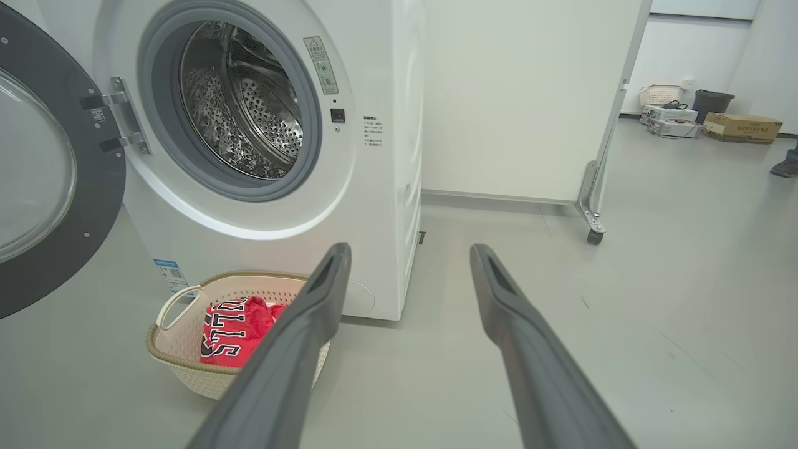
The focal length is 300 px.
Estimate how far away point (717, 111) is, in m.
2.40
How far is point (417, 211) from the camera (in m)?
0.98
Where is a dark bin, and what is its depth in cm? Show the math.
Pixel: (712, 103)
Edges: (693, 105), (725, 110)
Size in pixels = sqrt((725 - 693)**2 + (110 - 105)**2) = 32 px
True size ~ 24.9 cm
Distance = focal length * true size / size in pixels = 300 * 24.9 / 32 = 233.4 cm
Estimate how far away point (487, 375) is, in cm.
61.5
